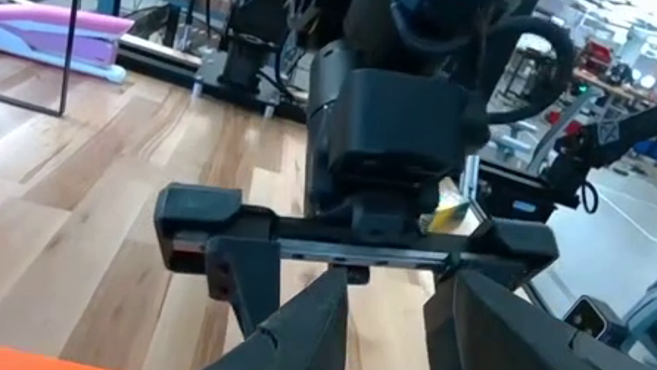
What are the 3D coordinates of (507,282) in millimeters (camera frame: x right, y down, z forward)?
(92, 50, 235)

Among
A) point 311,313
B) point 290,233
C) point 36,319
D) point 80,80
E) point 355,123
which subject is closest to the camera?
point 311,313

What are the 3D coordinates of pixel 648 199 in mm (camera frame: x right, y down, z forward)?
(3230, 144, 4540)

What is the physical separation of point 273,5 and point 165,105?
209 millimetres

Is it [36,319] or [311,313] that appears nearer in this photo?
[311,313]

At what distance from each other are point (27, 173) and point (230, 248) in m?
0.314

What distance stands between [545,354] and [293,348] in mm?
36

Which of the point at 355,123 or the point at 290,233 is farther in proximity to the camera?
the point at 290,233

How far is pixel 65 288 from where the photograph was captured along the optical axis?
0.321 metres

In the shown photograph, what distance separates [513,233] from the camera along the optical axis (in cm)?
23.3

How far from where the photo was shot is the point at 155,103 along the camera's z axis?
0.646m

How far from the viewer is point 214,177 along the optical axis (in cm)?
52.2

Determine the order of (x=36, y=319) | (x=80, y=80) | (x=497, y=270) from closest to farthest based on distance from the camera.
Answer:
(x=497, y=270) < (x=36, y=319) < (x=80, y=80)

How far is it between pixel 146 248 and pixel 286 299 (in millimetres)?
117

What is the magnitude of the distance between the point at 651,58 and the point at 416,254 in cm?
475.4

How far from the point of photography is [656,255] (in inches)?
135.83

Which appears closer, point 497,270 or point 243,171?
point 497,270

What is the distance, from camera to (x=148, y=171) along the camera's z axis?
49.0 centimetres

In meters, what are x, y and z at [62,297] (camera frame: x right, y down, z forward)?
(-0.169, 0.072, 0.314)

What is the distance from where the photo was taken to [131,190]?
44.7cm

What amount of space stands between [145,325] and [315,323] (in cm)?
27.4

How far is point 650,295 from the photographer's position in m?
1.432

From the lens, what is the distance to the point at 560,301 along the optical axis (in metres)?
2.349
